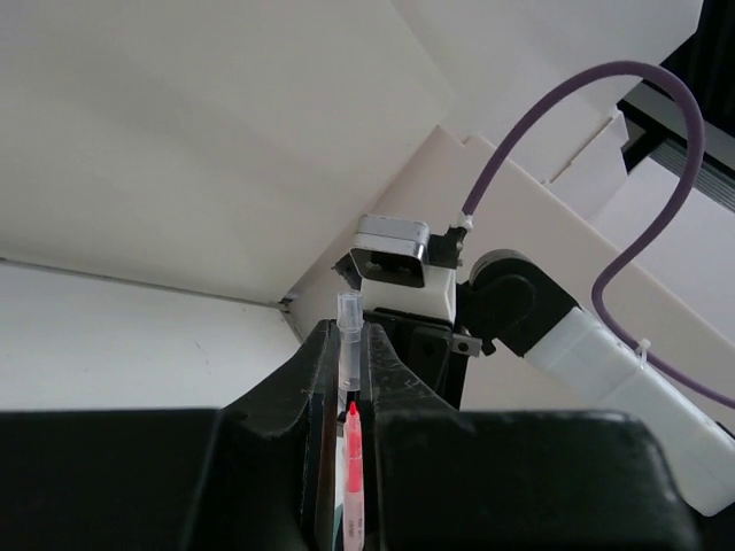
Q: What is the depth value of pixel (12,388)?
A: 44.2 centimeters
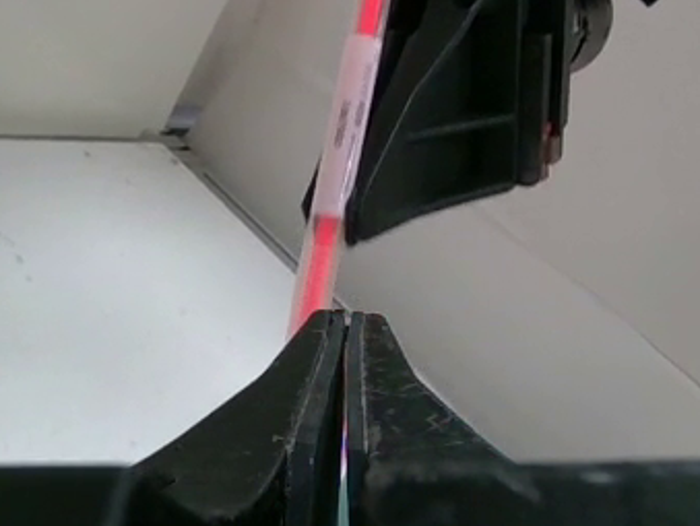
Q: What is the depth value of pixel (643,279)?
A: 69.7 centimeters
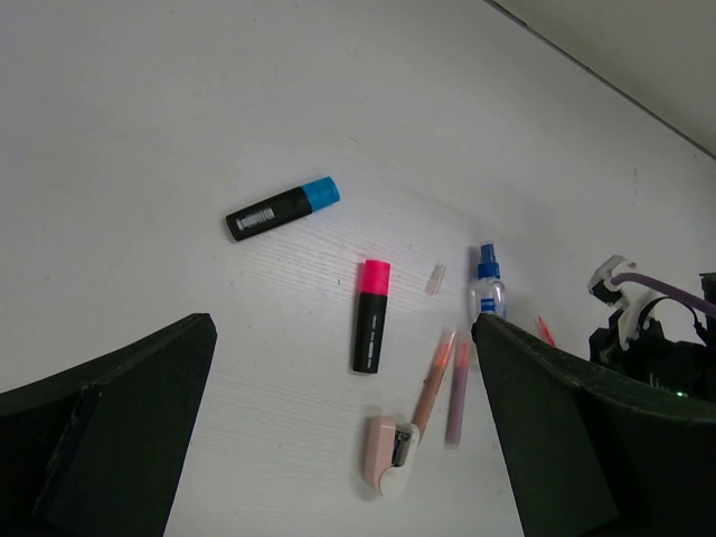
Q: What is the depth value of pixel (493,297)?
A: 45.3 centimeters
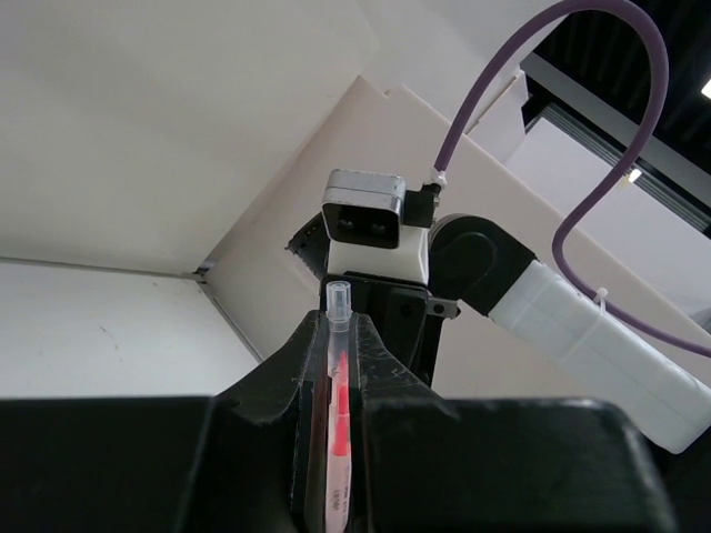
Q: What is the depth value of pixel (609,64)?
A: 319.8 centimeters
